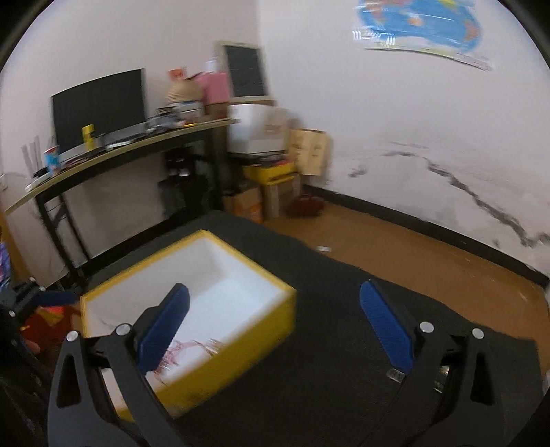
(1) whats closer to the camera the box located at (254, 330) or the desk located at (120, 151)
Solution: box
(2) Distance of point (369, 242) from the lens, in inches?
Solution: 49.5
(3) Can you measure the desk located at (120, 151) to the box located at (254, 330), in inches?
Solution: 31.8
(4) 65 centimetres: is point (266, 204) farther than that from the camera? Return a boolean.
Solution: true
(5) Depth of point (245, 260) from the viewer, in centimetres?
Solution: 35.0
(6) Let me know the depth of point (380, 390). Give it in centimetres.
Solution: 21.8
